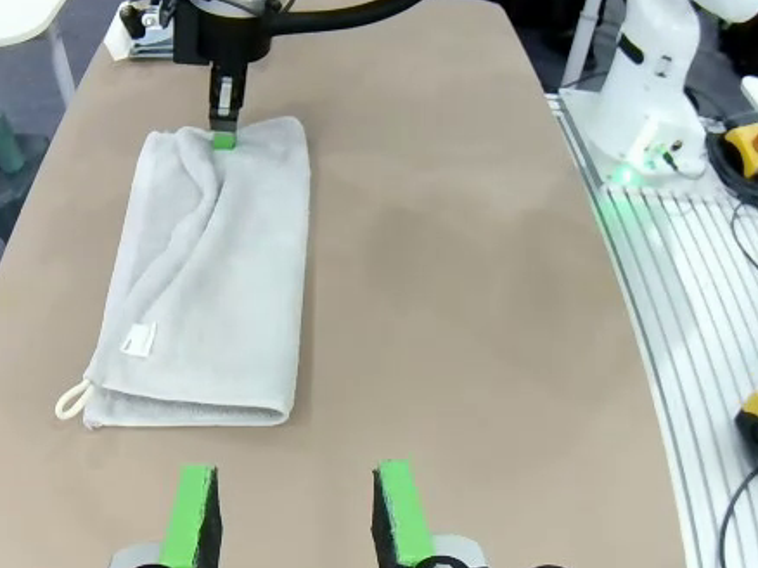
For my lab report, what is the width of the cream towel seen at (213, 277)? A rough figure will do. about 17 cm
